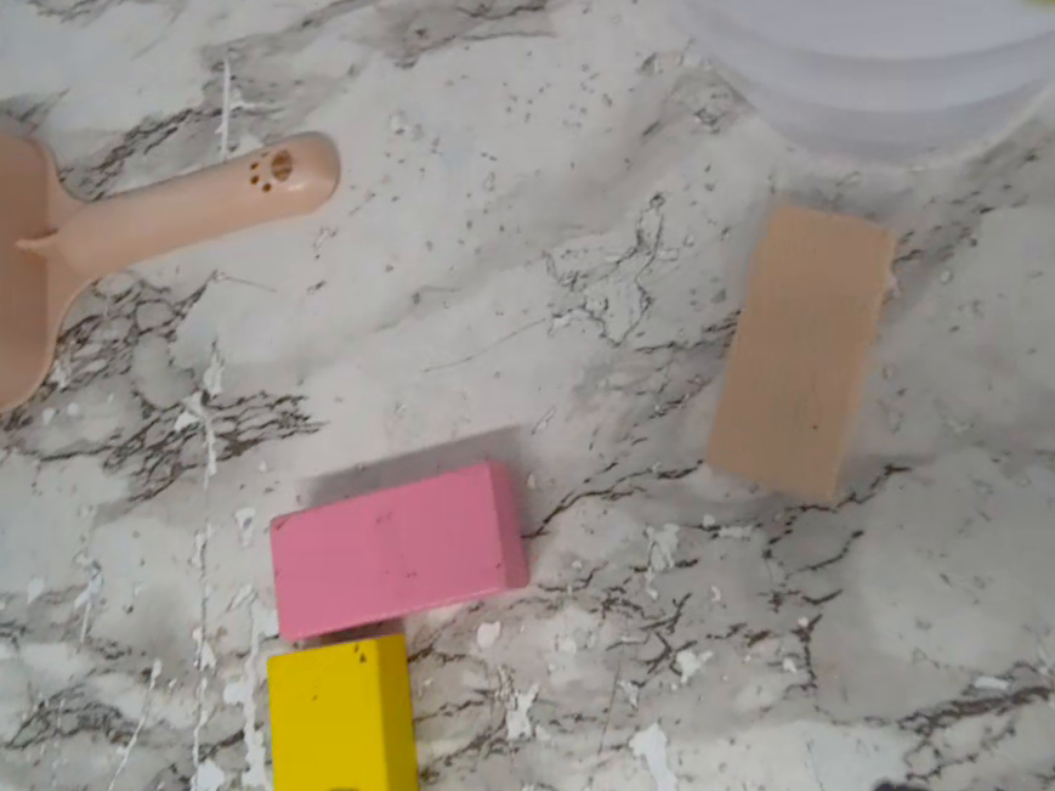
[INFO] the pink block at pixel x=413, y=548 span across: 2.7 cm
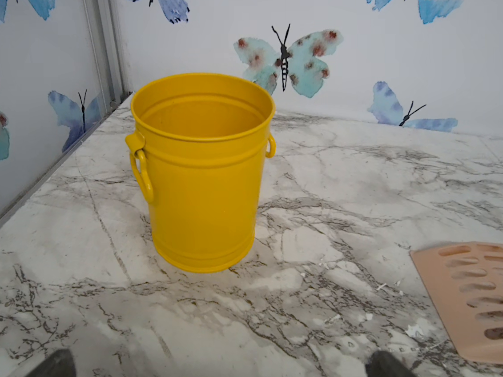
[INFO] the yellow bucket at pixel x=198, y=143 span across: 8.6 cm
